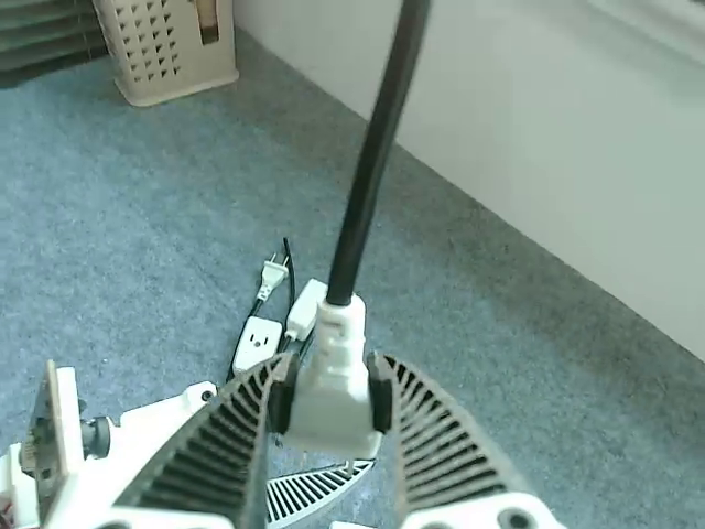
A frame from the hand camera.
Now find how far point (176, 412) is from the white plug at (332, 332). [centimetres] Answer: Around 14.9 cm.
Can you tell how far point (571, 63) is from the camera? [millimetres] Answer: Around 432 mm.
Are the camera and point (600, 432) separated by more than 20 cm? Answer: Yes.
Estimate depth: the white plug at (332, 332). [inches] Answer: Around 4.5 in.
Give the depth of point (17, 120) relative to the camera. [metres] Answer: Around 0.550 m.
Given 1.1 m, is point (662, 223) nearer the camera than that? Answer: Yes.
